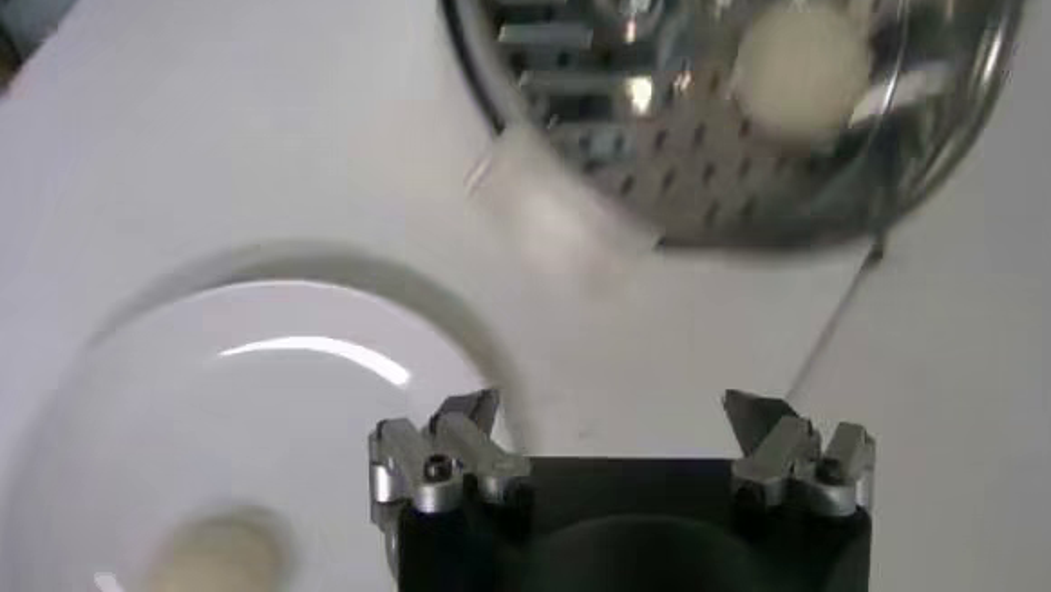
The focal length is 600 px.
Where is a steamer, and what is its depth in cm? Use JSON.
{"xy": [726, 180], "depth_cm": 34.7}
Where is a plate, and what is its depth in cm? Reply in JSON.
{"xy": [272, 397], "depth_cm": 41.1}
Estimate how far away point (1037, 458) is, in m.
0.64
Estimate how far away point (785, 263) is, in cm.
53.6
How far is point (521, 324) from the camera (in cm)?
46.7
